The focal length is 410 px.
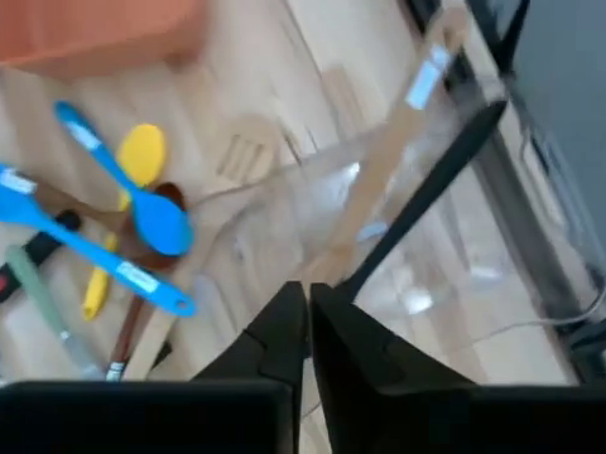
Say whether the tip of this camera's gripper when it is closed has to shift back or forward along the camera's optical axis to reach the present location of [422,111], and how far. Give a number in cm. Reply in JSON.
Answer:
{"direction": "forward", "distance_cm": 17.9}

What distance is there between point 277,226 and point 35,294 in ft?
0.78

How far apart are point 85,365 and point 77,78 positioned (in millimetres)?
282

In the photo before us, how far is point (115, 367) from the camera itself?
37.0 centimetres

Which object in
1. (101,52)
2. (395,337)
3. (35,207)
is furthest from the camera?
(35,207)

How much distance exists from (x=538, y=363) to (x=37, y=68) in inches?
20.10

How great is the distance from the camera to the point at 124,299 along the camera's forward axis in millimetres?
397

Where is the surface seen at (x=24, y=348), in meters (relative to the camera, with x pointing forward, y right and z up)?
(0.401, -0.288, -0.126)

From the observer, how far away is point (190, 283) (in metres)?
0.38

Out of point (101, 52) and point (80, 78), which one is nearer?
point (101, 52)

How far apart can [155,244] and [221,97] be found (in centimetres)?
15.2

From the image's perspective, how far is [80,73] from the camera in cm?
37.8

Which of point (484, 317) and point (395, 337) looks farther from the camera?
point (484, 317)

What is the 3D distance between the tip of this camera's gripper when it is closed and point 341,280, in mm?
237

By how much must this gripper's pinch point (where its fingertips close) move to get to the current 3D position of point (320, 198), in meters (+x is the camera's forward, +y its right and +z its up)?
(0.278, 0.014, 0.045)

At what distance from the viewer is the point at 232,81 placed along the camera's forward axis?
0.39m

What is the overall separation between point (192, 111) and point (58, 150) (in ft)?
0.47

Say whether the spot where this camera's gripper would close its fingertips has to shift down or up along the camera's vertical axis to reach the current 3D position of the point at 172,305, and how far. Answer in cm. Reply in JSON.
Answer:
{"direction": "down", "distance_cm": 5.2}

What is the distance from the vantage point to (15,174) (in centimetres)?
37.5

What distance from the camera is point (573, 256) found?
1.201 ft

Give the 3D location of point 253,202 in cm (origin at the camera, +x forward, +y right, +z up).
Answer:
(39.0, -4.8, 2.3)

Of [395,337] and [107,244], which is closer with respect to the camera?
[395,337]

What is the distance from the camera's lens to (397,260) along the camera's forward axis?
0.39 metres

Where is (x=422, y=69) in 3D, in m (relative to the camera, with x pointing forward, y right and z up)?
(0.279, 0.078, 0.104)

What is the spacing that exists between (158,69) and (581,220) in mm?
409

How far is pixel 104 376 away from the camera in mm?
385

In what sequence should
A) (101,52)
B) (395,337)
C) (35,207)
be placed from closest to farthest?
(395,337) → (101,52) → (35,207)
